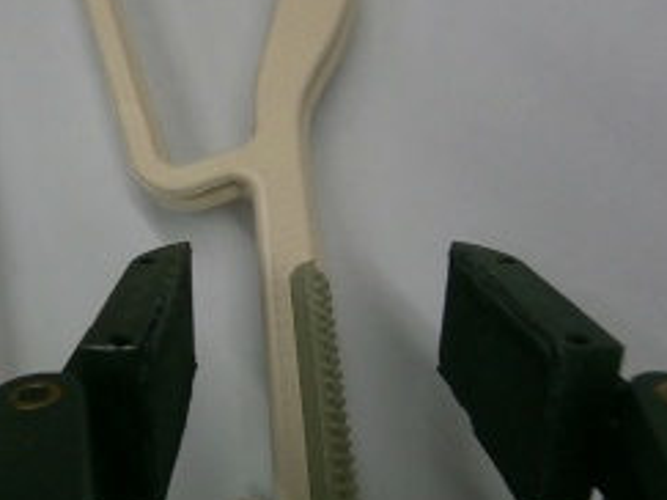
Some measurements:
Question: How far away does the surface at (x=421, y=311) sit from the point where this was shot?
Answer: 128 mm.

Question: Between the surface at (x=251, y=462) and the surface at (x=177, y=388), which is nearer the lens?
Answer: The surface at (x=177, y=388).

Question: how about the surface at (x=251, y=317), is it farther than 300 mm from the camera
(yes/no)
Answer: No.

